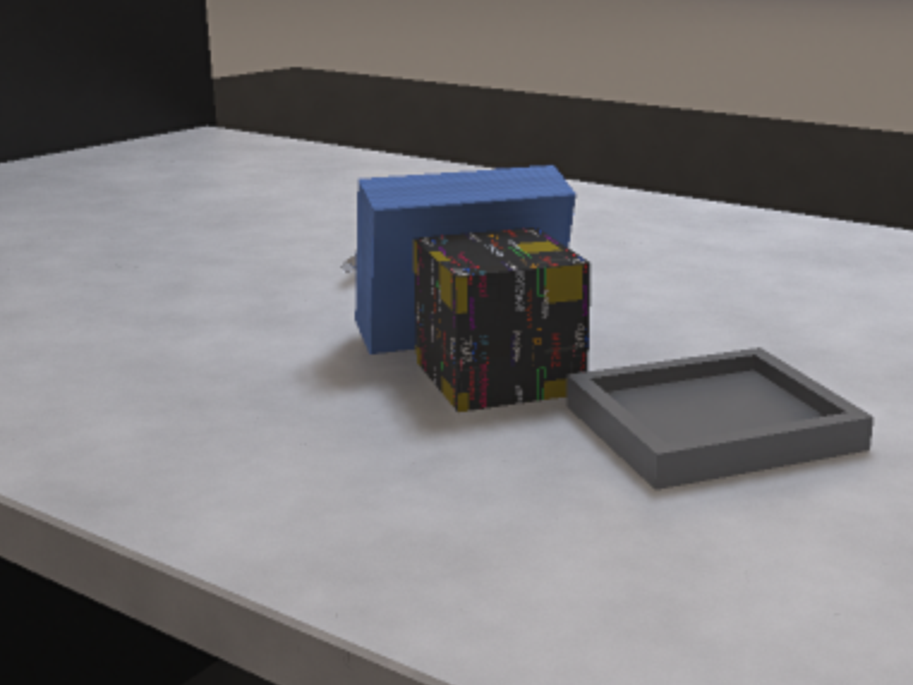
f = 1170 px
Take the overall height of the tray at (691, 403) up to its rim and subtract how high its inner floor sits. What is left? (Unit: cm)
0.8
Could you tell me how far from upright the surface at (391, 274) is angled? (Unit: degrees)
15
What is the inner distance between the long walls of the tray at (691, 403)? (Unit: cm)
7.5
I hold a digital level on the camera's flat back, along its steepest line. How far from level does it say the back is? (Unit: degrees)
70
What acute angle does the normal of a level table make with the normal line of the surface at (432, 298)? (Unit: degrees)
90
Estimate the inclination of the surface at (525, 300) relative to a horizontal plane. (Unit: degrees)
90
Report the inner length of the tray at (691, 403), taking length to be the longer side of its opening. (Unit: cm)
8.9
